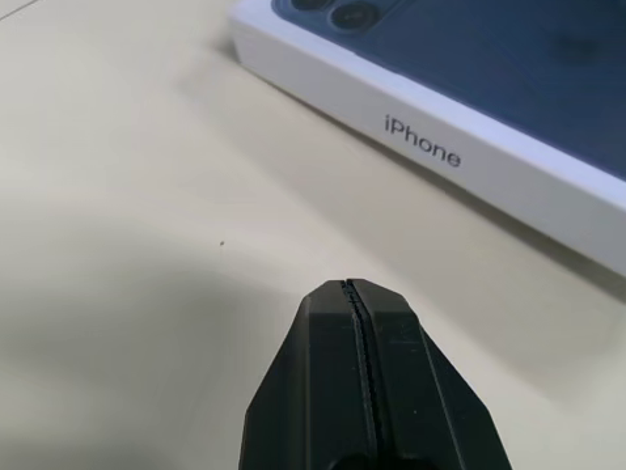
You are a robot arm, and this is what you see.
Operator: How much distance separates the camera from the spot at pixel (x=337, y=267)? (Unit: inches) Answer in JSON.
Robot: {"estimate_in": 5.7}
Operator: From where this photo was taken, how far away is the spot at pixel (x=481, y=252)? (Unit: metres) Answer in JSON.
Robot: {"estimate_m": 0.149}
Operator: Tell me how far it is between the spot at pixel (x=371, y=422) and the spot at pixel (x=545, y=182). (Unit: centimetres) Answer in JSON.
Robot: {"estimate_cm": 8.9}
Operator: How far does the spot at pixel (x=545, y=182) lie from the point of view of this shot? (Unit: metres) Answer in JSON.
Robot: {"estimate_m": 0.127}
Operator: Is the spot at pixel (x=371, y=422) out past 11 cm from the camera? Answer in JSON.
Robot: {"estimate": false}
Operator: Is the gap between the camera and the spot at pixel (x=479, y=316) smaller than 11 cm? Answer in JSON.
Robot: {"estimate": false}
